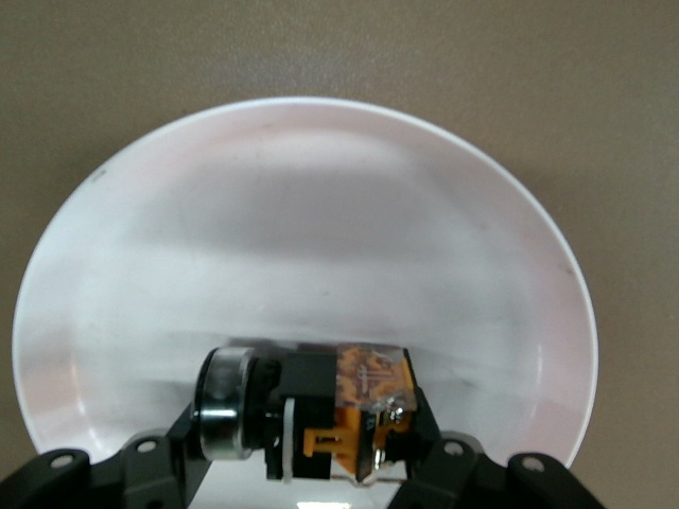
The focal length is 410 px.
please estimate depth for pixel [641, 241]
Report lengths in m.
=> 0.138
Depth estimate for pixel [370, 39], please. Report lengths in m.
=> 0.120
The plate seen at [307, 212] is how far from the camera (m)?
=> 0.131
More than 0.22 m between the camera and the switch seen at [342, 407]?
=> No.
how far pixel [641, 241] from the plate seen at [307, 212]
Report lengths in m.
=> 0.113
